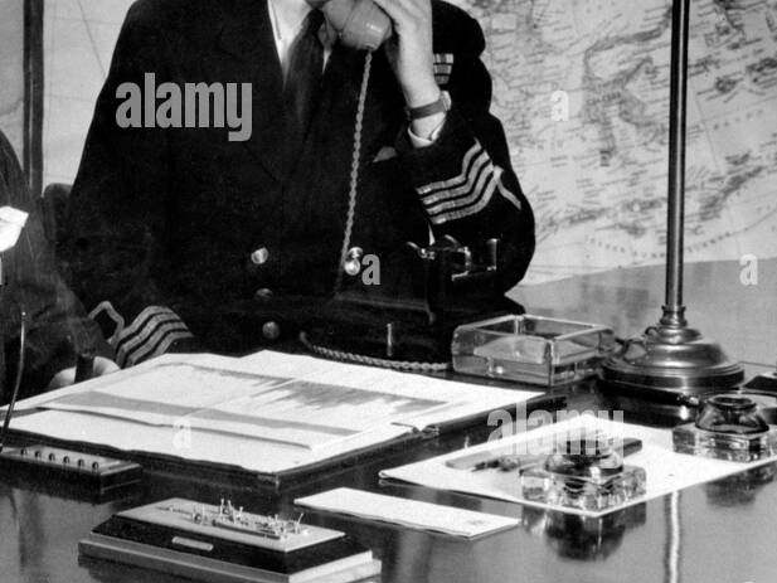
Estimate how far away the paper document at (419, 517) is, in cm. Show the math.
Endpoints: (308, 496), (502, 531)
True size ≈ 17.9 cm
Apparent size = √((502 - 308)² + (531 - 496)²) = 197 px
Focal length ≈ 2100 px
Distance from the camera = focal length · true size / apparent size = 2100 · 17.9 / 197 = 190.8 cm
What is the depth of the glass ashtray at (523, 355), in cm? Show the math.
Endpoints: (453, 333), (610, 353)
True size ≈ 19.1 cm
Apparent size = √((610 - 453)² + (353 - 333)²) = 158 px
Distance from the camera = focal length · true size / apparent size = 2100 · 19.1 / 158 = 253.9 cm
